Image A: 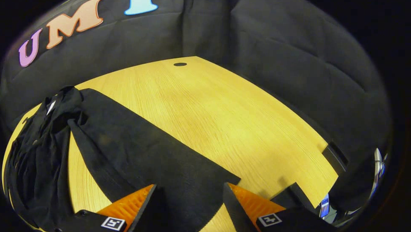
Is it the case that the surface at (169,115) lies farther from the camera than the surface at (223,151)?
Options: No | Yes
Yes

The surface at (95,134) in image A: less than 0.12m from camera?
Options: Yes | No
No

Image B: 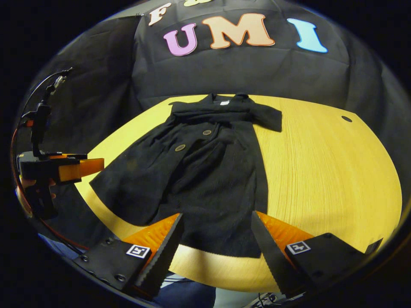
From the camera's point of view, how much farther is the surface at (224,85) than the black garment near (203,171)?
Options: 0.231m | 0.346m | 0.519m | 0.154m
0.519m

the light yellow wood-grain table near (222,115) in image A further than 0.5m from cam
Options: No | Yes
No

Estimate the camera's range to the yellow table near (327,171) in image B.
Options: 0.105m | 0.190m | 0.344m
0.190m

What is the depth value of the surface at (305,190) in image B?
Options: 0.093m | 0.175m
0.175m

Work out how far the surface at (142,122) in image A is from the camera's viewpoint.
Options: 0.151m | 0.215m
0.215m

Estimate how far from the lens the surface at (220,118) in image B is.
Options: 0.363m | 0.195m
0.363m

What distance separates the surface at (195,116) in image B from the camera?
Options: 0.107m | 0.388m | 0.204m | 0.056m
0.388m

